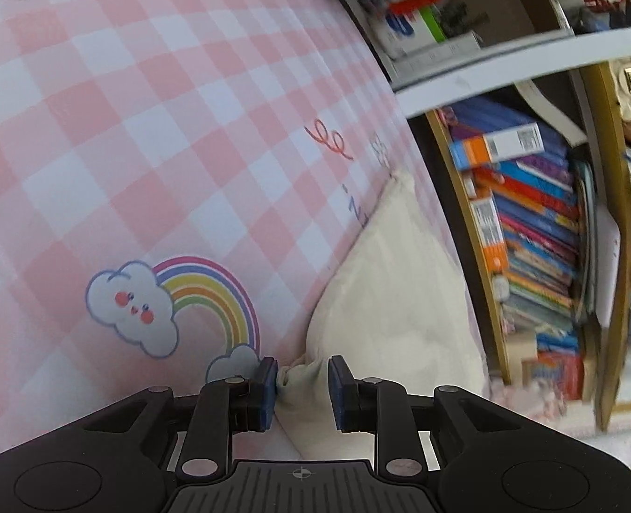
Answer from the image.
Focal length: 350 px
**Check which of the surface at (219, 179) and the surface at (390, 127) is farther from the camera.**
the surface at (390, 127)

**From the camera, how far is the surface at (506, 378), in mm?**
approximately 672 mm

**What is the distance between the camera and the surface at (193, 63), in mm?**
approximately 155 mm

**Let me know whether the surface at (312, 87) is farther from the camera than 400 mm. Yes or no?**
no

